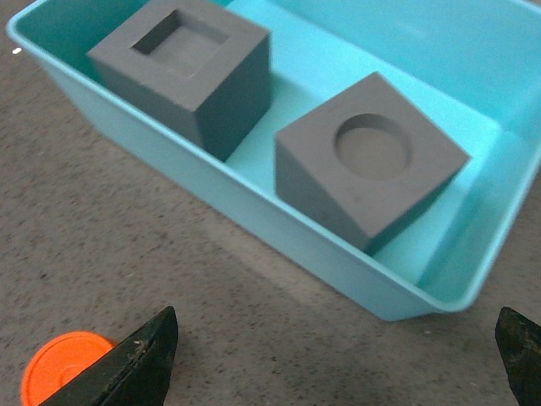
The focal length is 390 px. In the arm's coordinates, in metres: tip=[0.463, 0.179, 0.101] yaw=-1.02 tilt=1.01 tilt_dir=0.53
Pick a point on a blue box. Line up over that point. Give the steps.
Blue box: at (490, 65)
Going straight down, the gripper lands at: (296, 390)
Gap right in the picture ≈ 0.153 m
Gap up in the picture ≈ 0.244 m
Picture right, in the arm's axes = (cos(yaw), sin(yaw)) = (cos(-1.02), sin(-1.02)) = (0.523, -0.852)
Picture up, in the arm's axes = (-sin(yaw), cos(yaw)) = (0.852, 0.523)
Move = gap right · picture right + gap up · picture up = 0.153 · (0.523, -0.852) + 0.244 · (0.852, 0.523) = (0.288, -0.003) m
Goal = tip + move = (0.463, 0.179) + (0.288, -0.003) = (0.751, 0.176) m
Distance to move = √(0.288² + (-0.003)²) = 0.288 m
Already lined up (within 0.02 m)? 0.288 ≥ 0.02, so no
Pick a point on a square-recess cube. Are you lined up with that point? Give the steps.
Square-recess cube: at (186, 60)
Going straight down, the gripper lands at: (296, 390)
Gap right in the picture ≈ -0.086 m
Gap up in the picture ≈ 0.211 m
Picture right, in the arm's axes = (cos(yaw), sin(yaw)) = (cos(-1.02), sin(-1.02)) = (0.523, -0.852)
Picture up, in the arm's axes = (-sin(yaw), cos(yaw)) = (0.852, 0.523)
Move = gap right · picture right + gap up · picture up = -0.086 · (0.523, -0.852) + 0.211 · (0.852, 0.523) = (0.135, 0.184) m
Goal = tip + move = (0.463, 0.179) + (0.135, 0.184) = (0.598, 0.363) m
Distance to move = √(0.135² + 0.184²) = 0.228 m
Lined up (within 0.02 m)? 0.228 ≥ 0.02, so no
